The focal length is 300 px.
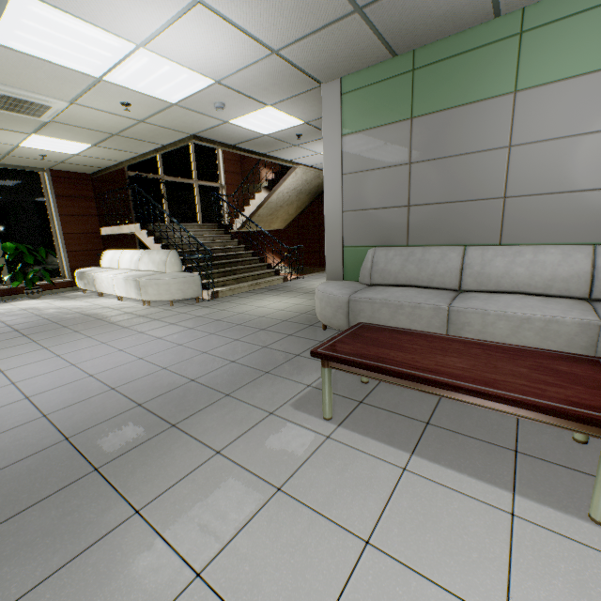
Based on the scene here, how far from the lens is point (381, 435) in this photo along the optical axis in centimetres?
198

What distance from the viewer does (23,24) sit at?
2750 mm

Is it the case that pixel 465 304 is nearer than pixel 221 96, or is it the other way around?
pixel 465 304

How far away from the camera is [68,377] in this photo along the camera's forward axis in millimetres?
3051

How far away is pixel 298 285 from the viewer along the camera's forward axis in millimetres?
8000

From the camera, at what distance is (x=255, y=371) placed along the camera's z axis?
3.00m

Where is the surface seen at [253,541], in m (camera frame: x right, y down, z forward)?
(-0.21, 1.07, 1.33)

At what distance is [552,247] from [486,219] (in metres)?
0.67

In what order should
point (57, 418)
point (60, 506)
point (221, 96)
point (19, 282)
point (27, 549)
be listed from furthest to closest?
point (19, 282)
point (221, 96)
point (57, 418)
point (60, 506)
point (27, 549)

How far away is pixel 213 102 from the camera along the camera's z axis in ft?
14.8

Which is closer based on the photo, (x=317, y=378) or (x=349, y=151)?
(x=317, y=378)

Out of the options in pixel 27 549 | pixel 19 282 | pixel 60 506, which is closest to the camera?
pixel 27 549

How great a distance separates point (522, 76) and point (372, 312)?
2711 millimetres

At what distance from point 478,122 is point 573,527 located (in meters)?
3.51

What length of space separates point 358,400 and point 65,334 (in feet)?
14.7

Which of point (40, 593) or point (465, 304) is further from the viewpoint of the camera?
point (465, 304)

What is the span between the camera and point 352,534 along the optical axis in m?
1.34

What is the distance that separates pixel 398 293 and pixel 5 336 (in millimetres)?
5682

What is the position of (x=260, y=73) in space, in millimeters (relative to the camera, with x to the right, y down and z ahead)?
(-498, -2830, 3750)

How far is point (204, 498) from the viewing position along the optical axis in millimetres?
1561

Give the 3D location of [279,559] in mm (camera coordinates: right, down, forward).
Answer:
(-88, 1077, 1251)

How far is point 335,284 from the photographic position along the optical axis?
406 centimetres

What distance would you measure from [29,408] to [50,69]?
375 cm
